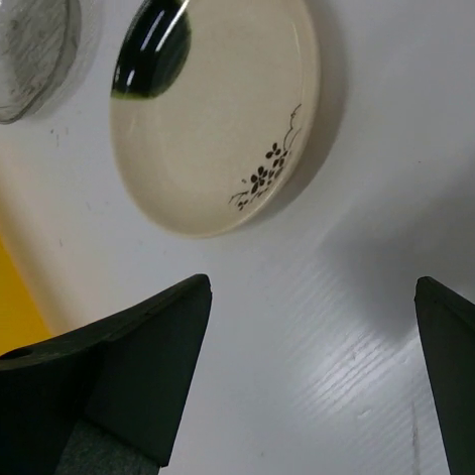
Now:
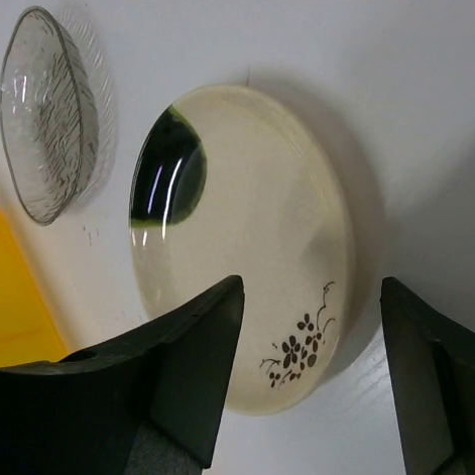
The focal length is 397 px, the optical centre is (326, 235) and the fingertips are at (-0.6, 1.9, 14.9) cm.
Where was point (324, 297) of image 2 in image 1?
[291, 121]
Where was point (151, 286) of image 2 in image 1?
[129, 154]
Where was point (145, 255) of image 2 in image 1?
[125, 128]
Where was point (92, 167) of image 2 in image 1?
[69, 67]
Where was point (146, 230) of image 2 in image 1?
[127, 102]
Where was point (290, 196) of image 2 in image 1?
[268, 46]
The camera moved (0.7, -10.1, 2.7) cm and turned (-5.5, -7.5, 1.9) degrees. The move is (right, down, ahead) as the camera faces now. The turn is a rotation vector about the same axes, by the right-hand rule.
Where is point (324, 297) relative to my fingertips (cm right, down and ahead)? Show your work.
Same point in image 1: (291, 121)
Lens distortion: small
Without the rotation = (291, 121) rotated by (5.5, 7.5, -1.9) degrees = (338, 79)
Shift in y = 79 − 297 = -218 px
Pixels from centre = 79 − 235 = -156 px
Depth = (focal length × move down − pixels from centre × move ahead) / shift = (397 × (-10.1) − (-156) × 2.7) / (-218) = (-4009.7 − (-421.2)) / (-218) = -3588.5 / (-218) = 16.5 cm
Right of the camera = (x − centre x) × depth / focal length = (324 − 326) × 16.5 / 397 = -0.1 cm
Down from the camera = (y − centre y) × depth / focal length = (297 − 235) × 16.5 / 397 = 2.6 cm
From the fingertips = (right, down, depth) − fingertips = (-0.1, 2.6, 16.5) − (-0.6, 1.9, 14.9) = (0.5, 0.7, 1.6) cm
Between the fingers? maybe
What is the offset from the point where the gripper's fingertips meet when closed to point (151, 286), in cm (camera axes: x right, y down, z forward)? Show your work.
Same point in image 1: (129, 154)
Lens distortion: small
Without the rotation = (129, 154) rotated by (5.5, 7.5, -1.9) degrees = (183, 125)
Shift in y = 125 − 286 = -161 px
Pixels from centre = 125 − 235 = -110 px
Depth = (focal length × move down − pixels from centre × move ahead) / shift = (397 × (-10.1) − (-110) × 2.7) / (-161) = (-4009.7 − (-297)) / (-161) = -3712.7 / (-161) = 23.1 cm
Right of the camera = (x − centre x) × depth / focal length = (151 − 326) × 23.1 / 397 = -10.2 cm
Down from the camera = (y − centre y) × depth / focal length = (286 − 235) × 23.1 / 397 = 3.0 cm
From the fingertips = (right, down, depth) − fingertips = (-10.2, 3.0, 23.1) − (-0.6, 1.9, 14.9) = (-9.6, 1.1, 8.2) cm
Between the fingers? no
